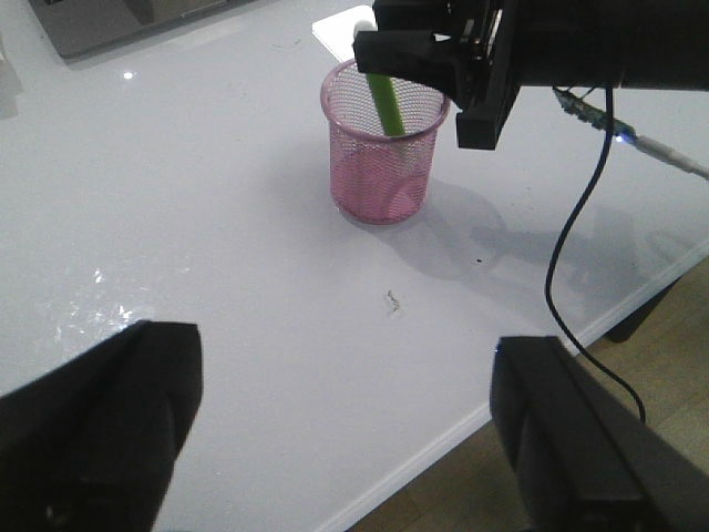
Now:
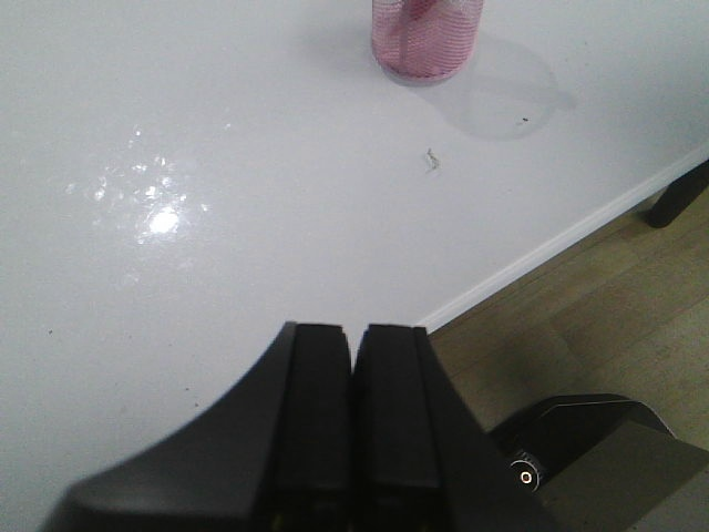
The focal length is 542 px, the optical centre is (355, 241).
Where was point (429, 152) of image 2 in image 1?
[389, 293]
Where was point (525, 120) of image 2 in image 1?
[479, 261]
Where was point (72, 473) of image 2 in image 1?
out of view
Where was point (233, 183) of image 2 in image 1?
hidden
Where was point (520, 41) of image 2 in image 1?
[469, 186]
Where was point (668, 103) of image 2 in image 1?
[611, 243]
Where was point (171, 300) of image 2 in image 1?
hidden
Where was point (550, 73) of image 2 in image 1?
[499, 216]
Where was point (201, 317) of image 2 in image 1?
hidden
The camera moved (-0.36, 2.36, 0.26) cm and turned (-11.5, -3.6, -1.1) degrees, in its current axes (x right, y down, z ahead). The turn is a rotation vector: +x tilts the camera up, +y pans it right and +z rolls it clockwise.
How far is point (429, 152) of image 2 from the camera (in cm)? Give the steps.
Same point in image 1: (389, 293)
Lens distortion: small
With the camera's turn undone = (389, 293) rotated by (11.5, 3.6, 1.1) degrees = (424, 185)
Parallax in y = 185 - 152 = 33 px
Pixels from centre = 185 - 241 = -56 px
Depth = (focal length * move down - pixels from centre * move ahead) / parallax = (542 * 2.36 - (-56) * 0.26) / 33 = (1279.12 - (-14.56)) / 33 = 1293.68 / 33 = 39.2 cm
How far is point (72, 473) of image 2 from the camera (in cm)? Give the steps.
Same point in image 1: out of view, so can't triangulate
Estimated depth ~ 31.6 cm
